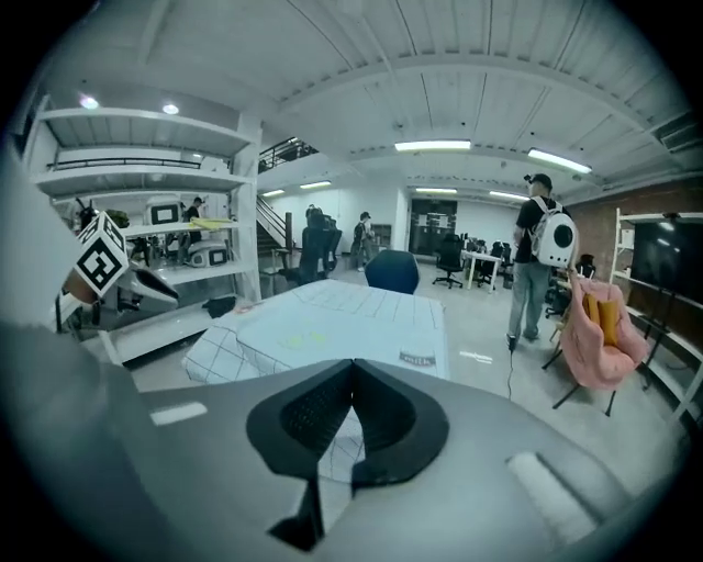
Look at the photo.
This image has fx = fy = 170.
- Along the viewing direction, how far away is the point at (409, 263)?
- about 4.0 ft
- Pick the nearer of the point at (390, 146) and the point at (236, 278).
- the point at (236, 278)
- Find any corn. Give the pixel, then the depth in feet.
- The camera can't see the corn from here.
